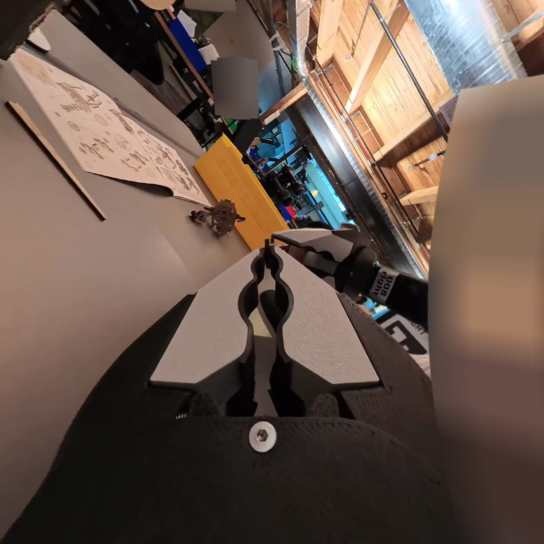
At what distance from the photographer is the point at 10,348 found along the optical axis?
0.104m

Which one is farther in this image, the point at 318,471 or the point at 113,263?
the point at 113,263

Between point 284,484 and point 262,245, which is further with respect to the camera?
point 262,245

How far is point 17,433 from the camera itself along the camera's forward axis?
3.66 inches

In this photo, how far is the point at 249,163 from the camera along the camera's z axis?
16.218 ft

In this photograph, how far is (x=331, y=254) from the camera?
0.248 metres

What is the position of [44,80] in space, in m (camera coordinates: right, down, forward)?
(-0.222, -0.187, 0.229)

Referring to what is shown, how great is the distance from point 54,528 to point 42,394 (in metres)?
0.094

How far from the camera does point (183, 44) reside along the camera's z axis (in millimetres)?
1871

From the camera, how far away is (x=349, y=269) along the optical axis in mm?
274

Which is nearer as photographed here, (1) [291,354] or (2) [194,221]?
(1) [291,354]

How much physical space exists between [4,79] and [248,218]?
1.388 ft

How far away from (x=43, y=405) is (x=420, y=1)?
10.451ft

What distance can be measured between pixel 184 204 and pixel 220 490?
391mm

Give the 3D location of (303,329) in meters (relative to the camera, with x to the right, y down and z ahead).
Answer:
(0.011, 0.019, 0.080)

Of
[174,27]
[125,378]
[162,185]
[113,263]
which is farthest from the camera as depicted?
[174,27]

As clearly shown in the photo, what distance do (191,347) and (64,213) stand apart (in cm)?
16.9

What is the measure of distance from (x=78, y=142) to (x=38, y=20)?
0.084 meters

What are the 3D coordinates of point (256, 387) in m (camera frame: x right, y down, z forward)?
(-0.017, 0.128, 0.266)

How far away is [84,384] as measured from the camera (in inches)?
4.81

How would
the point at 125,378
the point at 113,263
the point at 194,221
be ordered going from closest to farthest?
1. the point at 125,378
2. the point at 113,263
3. the point at 194,221

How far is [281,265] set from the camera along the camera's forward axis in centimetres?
11.4

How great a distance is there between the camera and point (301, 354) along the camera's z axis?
2.83 inches
